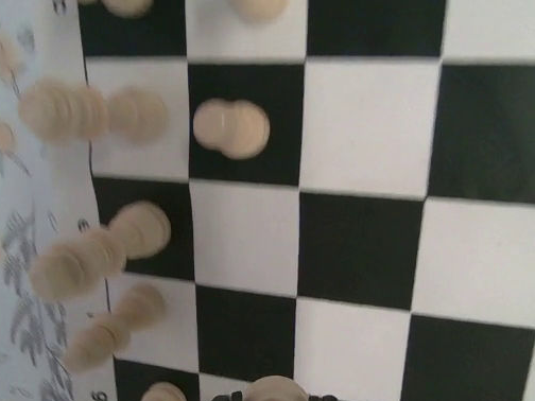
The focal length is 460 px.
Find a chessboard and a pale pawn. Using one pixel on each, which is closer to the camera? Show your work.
Chessboard: at (444, 262), depth: about 13.8 cm
Pale pawn: at (137, 313), depth: about 15.9 cm
Depths: 13.8 < 15.9
Closer to the camera: chessboard
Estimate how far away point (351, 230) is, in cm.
14.3
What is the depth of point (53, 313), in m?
0.190
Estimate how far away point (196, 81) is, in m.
0.143
